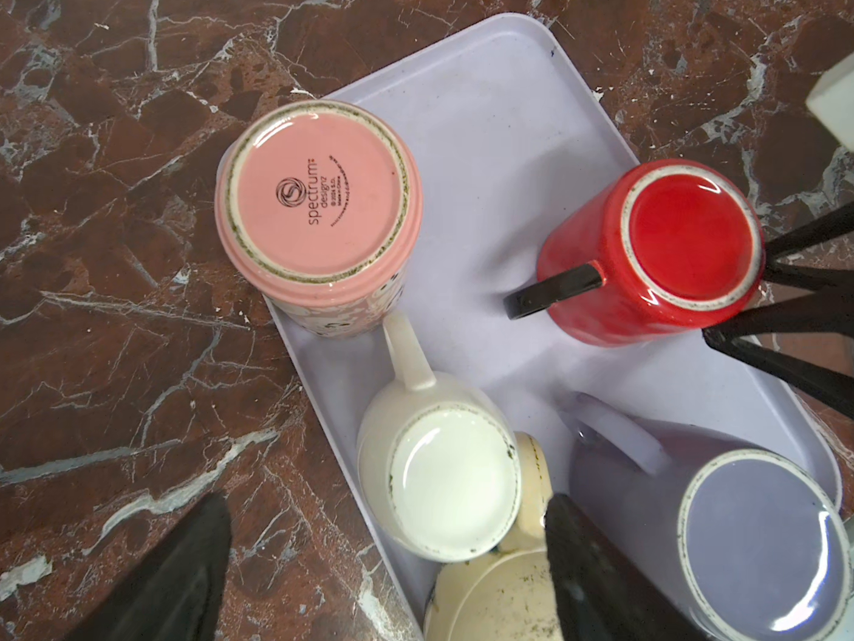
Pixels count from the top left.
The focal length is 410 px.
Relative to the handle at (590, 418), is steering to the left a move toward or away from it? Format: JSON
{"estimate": "away from"}
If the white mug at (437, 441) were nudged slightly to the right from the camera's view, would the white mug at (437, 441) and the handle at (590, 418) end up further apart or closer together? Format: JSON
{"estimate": "closer together"}
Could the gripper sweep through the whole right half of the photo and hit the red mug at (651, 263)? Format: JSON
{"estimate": "yes"}
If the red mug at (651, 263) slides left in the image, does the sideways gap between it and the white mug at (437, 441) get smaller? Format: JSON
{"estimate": "yes"}
